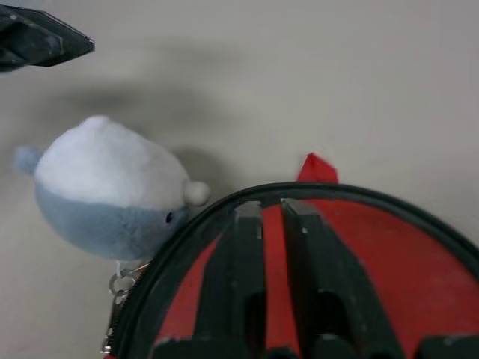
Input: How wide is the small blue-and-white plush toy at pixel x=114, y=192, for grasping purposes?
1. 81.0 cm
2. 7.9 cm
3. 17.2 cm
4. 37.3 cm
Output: 2
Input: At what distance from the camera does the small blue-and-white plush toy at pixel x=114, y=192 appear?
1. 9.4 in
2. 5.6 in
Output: 2
